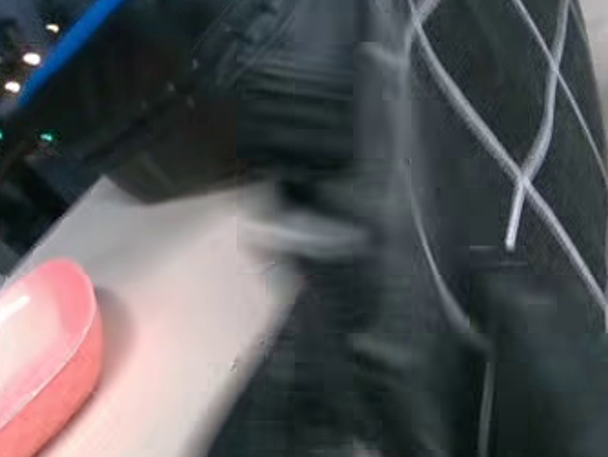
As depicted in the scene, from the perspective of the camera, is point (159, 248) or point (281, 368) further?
point (159, 248)

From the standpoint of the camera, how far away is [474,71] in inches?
4.58

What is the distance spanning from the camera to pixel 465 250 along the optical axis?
0.090 metres

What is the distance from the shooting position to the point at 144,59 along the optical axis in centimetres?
37.3

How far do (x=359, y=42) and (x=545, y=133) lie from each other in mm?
66

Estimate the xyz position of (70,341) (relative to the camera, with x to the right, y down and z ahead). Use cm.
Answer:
(-11.9, 5.8, 37.3)

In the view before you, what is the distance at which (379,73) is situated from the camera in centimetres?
8.4

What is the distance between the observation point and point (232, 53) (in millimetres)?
363

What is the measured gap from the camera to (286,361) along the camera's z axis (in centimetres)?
7.2

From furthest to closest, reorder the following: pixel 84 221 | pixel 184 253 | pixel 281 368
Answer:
pixel 84 221 > pixel 184 253 > pixel 281 368

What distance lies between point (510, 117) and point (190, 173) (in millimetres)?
333

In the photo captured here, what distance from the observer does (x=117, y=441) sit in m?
0.285

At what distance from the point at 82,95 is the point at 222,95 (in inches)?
3.82

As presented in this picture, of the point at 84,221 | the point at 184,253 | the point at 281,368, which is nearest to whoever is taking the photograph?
the point at 281,368

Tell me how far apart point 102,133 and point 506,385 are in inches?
16.13

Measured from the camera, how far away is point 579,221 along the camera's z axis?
147mm

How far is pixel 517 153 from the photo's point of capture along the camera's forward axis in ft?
0.404

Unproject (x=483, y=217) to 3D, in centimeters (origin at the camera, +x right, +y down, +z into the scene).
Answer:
(2.6, -0.2, 10.3)

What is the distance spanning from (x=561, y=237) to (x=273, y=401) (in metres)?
0.086

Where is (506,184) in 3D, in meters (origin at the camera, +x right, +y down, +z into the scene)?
(0.033, -0.007, 0.116)

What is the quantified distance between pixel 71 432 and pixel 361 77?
277 mm

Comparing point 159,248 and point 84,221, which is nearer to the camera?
point 159,248
